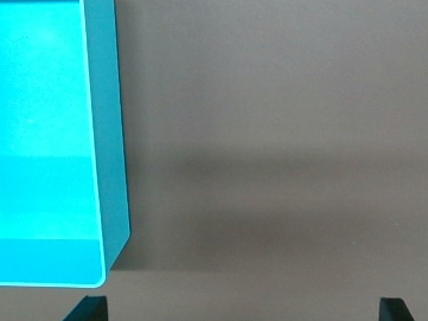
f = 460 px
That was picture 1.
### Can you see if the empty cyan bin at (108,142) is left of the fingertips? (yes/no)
Yes

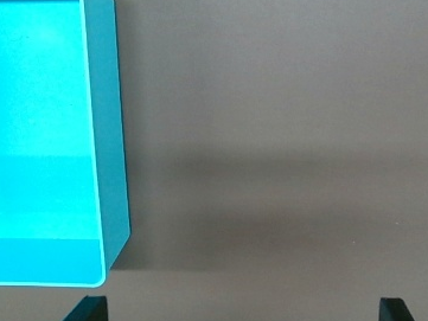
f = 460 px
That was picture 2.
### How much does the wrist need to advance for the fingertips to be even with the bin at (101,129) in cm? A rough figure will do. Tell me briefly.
Estimated 32 cm.

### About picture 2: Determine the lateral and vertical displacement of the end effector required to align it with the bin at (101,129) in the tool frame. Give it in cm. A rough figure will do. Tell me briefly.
About 17 cm to the left and 4 cm up.

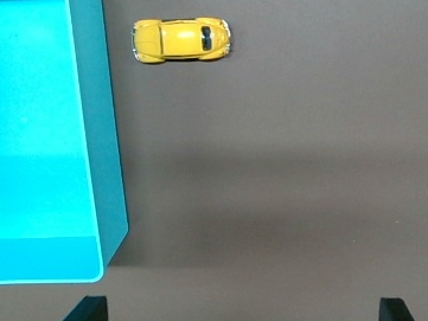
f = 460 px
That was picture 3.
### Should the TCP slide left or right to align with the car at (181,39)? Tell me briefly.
Easy: left.

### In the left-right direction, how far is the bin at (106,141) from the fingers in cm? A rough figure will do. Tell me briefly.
Should be 17 cm to the left.

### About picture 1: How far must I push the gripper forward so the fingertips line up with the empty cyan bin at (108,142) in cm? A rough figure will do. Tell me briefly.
34 cm.

